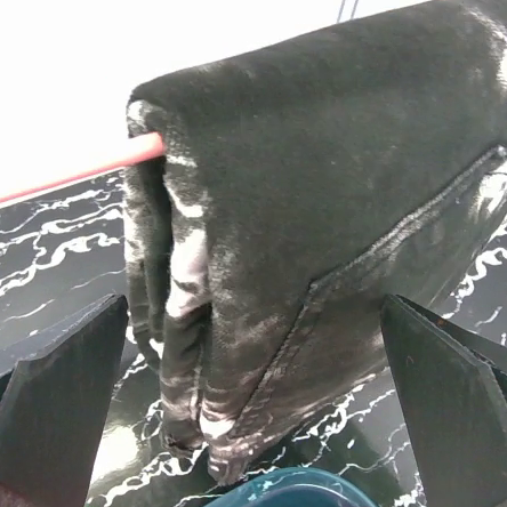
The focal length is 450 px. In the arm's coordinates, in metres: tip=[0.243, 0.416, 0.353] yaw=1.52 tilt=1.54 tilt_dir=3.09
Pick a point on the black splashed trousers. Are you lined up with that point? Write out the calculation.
Black splashed trousers: pixel (346, 162)
Spot straight below the gripper: (252, 306)
Error right in the picture: about 0.015 m
Error up in the picture: about 0.002 m
Picture right, in the arm's axes = (cos(yaw), sin(yaw)) = (cos(1.52), sin(1.52)) = (0.051, 0.999)
Picture up, in the arm's axes = (-sin(yaw), cos(yaw)) = (-0.999, 0.051)
Move = error right * picture right + error up * picture up = 0.015 * (0.051, 0.999) + 0.002 * (-0.999, 0.051) = (-0.001, 0.015) m
Target = tip + move = (0.243, 0.416) + (-0.001, 0.015) = (0.242, 0.431) m
Distance to move = sqrt((-0.001)^2 + 0.015^2) = 0.015 m
Lined up (within 0.02 m)? 0.015 < 0.02, so yes
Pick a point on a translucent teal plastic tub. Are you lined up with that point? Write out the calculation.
Translucent teal plastic tub: pixel (290, 491)
Spot straight below the gripper: (252, 306)
Error right in the picture: about 0.059 m
Error up in the picture: about -0.011 m
Picture right, in the arm's axes = (cos(yaw), sin(yaw)) = (cos(1.52), sin(1.52)) = (0.051, 0.999)
Picture up, in the arm's axes = (-sin(yaw), cos(yaw)) = (-0.999, 0.051)
Move = error right * picture right + error up * picture up = 0.059 * (0.051, 0.999) + (-0.011) * (-0.999, 0.051) = (0.014, 0.058) m
Target = tip + move = (0.243, 0.416) + (0.014, 0.058) = (0.257, 0.474) m
Distance to move = sqrt(0.014^2 + 0.058^2) = 0.060 m
Lined up (within 0.02 m)? 0.060 >= 0.02, so no
